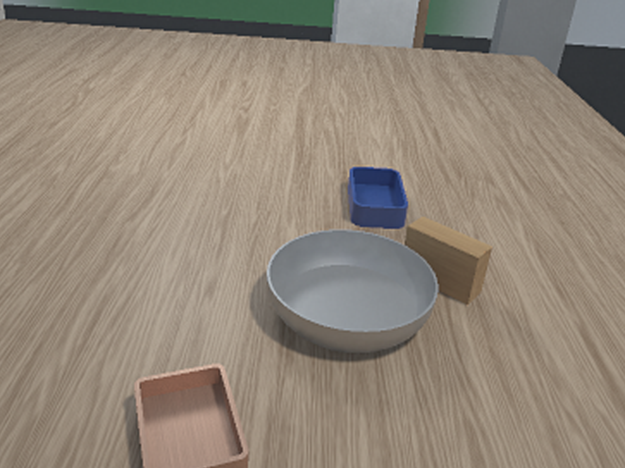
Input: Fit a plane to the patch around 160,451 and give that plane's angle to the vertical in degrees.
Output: 90
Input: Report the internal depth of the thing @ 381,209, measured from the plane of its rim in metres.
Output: 0.021
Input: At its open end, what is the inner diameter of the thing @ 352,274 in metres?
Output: 0.136
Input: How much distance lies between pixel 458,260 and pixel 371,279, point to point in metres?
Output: 0.080
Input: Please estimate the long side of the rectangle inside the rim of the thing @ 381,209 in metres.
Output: 0.089
